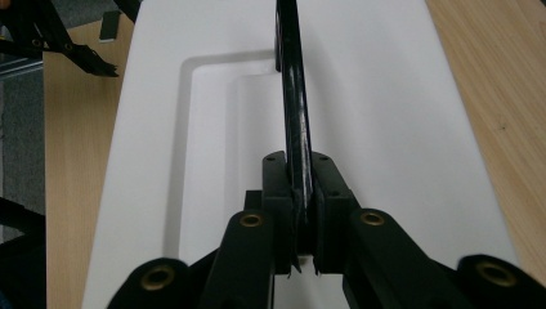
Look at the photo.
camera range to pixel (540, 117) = 11 in.
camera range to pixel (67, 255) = 11 in.
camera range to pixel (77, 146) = 12 in.
